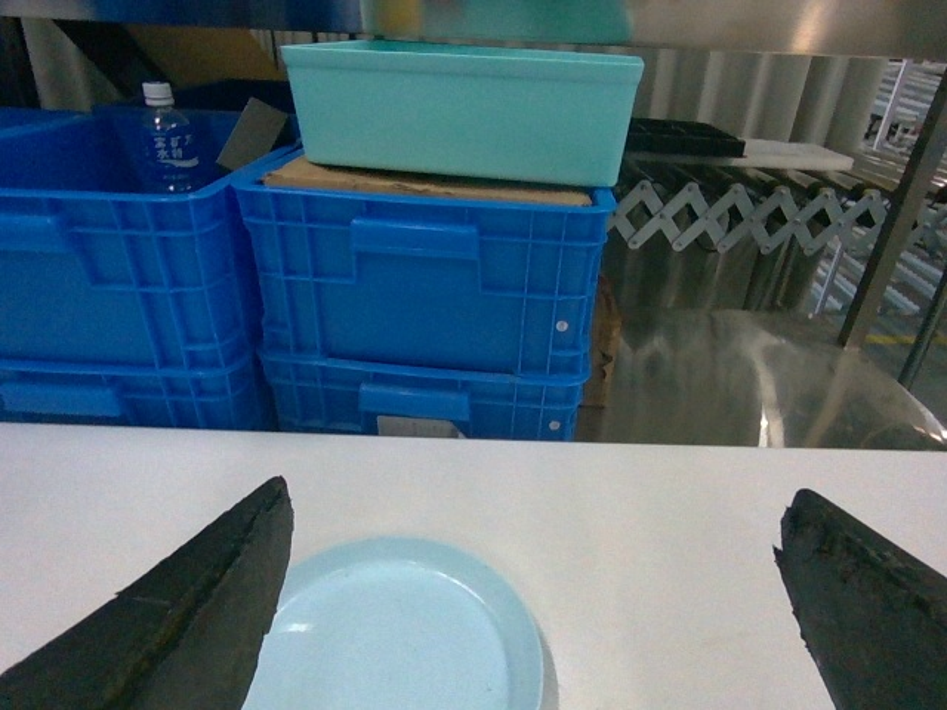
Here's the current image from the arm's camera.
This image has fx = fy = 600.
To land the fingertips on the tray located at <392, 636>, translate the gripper 67 mm to the left, 257 mm down and 154 mm forward.
